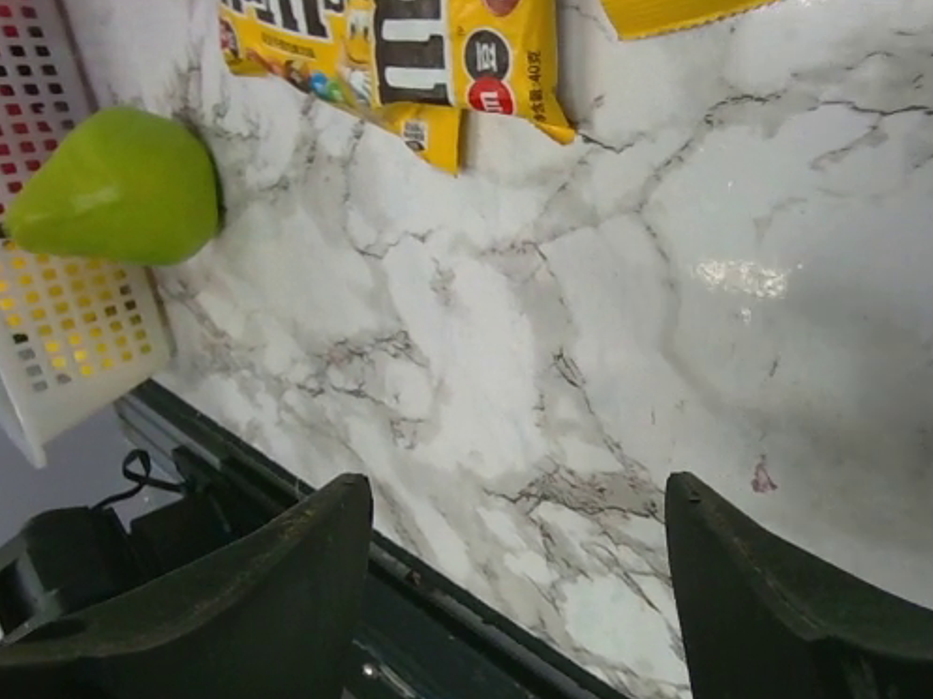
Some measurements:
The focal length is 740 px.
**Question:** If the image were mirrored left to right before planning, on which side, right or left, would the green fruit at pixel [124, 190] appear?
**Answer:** Right

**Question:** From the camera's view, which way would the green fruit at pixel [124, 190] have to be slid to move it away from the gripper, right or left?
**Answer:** Left

